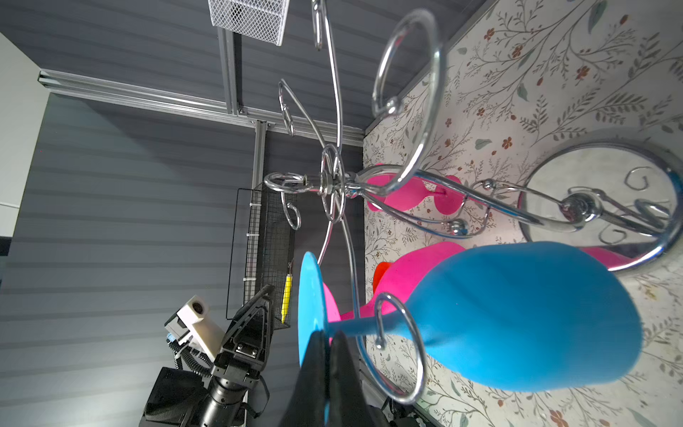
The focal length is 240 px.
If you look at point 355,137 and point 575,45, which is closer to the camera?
point 575,45

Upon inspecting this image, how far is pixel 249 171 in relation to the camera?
2.607 ft

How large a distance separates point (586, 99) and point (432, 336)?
36.2 centimetres

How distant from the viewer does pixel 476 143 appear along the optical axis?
432mm

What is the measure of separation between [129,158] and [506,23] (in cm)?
93.0

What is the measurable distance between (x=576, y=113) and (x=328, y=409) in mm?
422

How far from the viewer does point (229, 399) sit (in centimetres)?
33.6

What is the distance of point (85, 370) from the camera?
0.585m

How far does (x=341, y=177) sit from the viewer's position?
0.170 metres

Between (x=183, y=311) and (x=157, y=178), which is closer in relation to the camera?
(x=183, y=311)

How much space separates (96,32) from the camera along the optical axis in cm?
52.9

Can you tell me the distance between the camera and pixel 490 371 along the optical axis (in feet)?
0.384

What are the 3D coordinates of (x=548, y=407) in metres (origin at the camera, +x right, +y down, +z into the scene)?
(0.282, 0.239, 0.307)

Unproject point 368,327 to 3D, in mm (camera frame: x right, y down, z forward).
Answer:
(18, 52, 110)

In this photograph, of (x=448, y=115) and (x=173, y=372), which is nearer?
(x=173, y=372)

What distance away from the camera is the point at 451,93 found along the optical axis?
49.4cm

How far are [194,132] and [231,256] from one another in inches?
15.29
